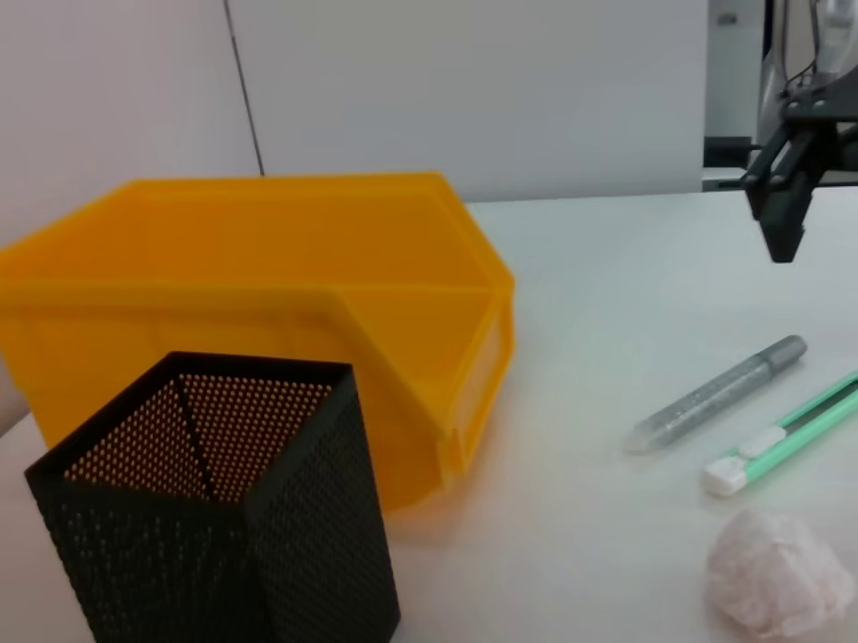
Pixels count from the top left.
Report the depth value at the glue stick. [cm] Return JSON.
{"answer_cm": 39.6}
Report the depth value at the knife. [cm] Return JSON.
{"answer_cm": 36.7}
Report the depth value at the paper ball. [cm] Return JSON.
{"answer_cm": 27.0}
